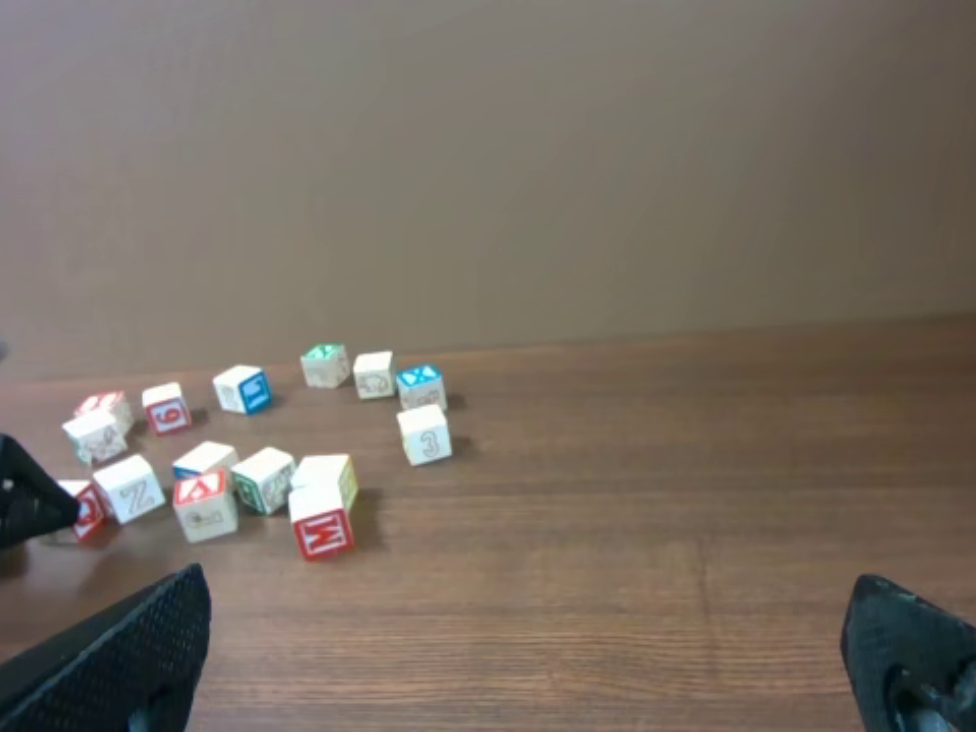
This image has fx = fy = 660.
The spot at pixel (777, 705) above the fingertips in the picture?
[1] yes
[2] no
2
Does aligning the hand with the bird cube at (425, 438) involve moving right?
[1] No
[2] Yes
1
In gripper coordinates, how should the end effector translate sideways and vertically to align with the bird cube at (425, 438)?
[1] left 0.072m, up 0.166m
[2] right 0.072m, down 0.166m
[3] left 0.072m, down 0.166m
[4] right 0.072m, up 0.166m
3
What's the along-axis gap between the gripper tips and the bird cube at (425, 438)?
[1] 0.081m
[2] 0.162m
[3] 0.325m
3
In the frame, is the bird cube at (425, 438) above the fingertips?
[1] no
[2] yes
2
